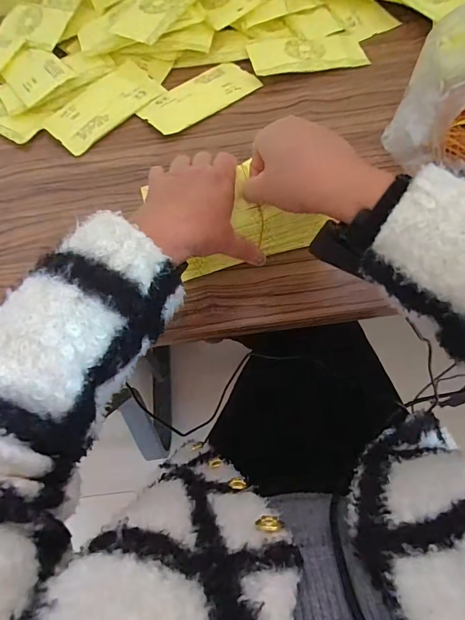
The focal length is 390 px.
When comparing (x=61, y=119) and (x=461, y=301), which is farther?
(x=61, y=119)

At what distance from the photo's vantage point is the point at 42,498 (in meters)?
0.24

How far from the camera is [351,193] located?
11.10 inches

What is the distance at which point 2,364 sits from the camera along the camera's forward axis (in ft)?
0.79

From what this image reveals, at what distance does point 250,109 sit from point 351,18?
245 millimetres

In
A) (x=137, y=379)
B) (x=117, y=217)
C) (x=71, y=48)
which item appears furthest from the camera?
(x=137, y=379)

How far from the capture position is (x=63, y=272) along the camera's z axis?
0.27m

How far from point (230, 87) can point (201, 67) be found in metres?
0.07

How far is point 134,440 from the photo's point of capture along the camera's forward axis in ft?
2.94

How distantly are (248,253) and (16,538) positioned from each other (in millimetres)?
292

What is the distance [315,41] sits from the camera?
585mm

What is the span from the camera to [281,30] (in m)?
0.60

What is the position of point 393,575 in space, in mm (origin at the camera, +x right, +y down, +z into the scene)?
(88, 145, 211)

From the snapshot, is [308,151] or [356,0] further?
[356,0]

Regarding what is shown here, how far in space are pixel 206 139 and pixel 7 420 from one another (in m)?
0.45

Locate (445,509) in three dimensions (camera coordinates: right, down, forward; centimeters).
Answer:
(12.7, 11.9, 23.0)

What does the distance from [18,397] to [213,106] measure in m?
0.48

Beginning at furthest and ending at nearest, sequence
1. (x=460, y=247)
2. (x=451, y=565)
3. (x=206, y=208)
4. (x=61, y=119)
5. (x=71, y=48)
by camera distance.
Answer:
(x=71, y=48) → (x=61, y=119) → (x=206, y=208) → (x=460, y=247) → (x=451, y=565)

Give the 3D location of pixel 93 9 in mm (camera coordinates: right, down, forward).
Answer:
(-235, -505, 651)

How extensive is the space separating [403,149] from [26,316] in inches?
17.39

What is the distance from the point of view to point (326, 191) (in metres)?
0.29

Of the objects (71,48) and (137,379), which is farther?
(137,379)

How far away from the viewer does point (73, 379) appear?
0.26 metres
